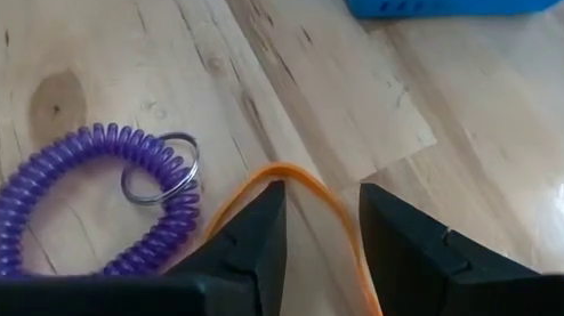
If the robot turns its camera a little to the left, does the purple coil move toward the middle of the view?
Answer:
Yes.
Moving the purple coil which way, left or right, would make it more off-centre in the picture?
Answer:
Left.
